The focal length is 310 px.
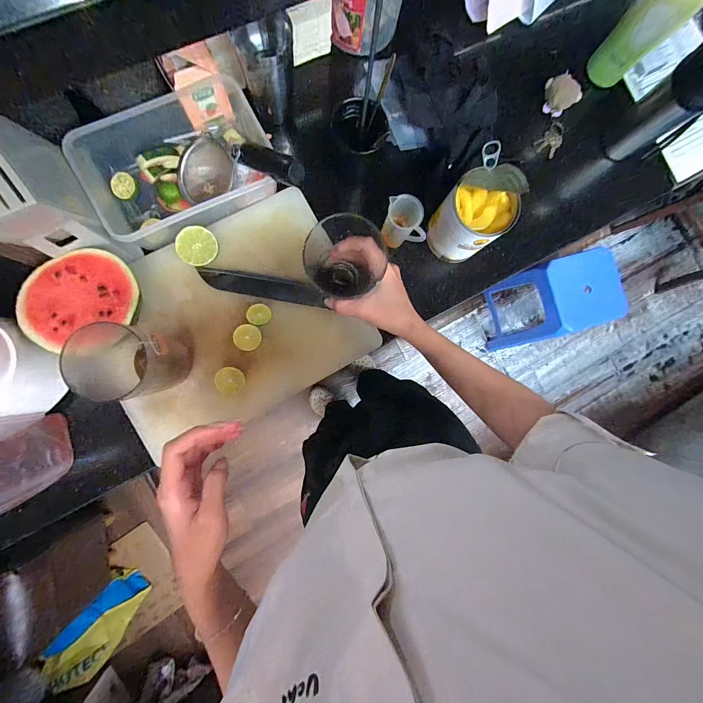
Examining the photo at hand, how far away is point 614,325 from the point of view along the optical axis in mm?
1472

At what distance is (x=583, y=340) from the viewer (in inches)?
57.99

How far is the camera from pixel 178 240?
44.8 centimetres

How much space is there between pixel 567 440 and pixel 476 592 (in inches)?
7.43

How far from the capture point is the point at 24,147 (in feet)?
1.221

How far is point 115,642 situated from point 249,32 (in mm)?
1601

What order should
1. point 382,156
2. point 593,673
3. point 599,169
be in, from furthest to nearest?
point 599,169 → point 382,156 → point 593,673

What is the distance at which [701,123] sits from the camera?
61.6 cm

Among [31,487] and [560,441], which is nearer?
[560,441]

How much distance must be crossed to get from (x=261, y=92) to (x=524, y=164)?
460 mm

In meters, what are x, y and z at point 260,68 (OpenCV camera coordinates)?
(-0.127, -0.394, 0.432)

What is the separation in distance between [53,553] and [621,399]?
2.207 meters

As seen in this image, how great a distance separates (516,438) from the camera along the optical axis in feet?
1.200

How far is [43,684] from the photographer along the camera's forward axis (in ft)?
2.869

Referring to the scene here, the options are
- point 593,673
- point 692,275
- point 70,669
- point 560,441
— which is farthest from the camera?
point 692,275

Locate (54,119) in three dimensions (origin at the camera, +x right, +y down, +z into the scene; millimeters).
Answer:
(-386, -302, 404)

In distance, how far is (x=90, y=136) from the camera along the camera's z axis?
0.440 m

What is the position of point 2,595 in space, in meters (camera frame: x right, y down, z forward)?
(-0.772, 0.540, 0.686)

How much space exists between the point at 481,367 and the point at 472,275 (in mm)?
618

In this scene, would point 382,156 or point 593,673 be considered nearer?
point 593,673

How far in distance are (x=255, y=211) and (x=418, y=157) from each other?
290 mm

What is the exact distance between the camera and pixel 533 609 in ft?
0.486

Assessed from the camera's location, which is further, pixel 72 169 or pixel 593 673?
pixel 72 169
